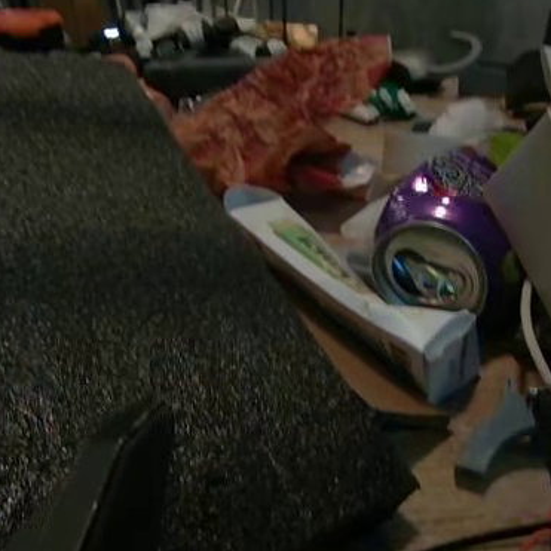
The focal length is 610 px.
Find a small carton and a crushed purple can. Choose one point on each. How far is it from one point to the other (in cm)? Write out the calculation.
Small carton: at (358, 294), depth ≈ 22.7 cm
Crushed purple can: at (440, 244), depth ≈ 23.8 cm
Difference across the image ≈ 3.9 cm
Depth difference = 23.8 − 22.7 = 1.1 cm
Total distance = √(difference across the image² + depth difference²) = √(3.9² + 1.1²) = 4.1 cm
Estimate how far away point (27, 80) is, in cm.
24.2
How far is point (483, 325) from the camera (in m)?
0.241
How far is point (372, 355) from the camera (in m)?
0.232
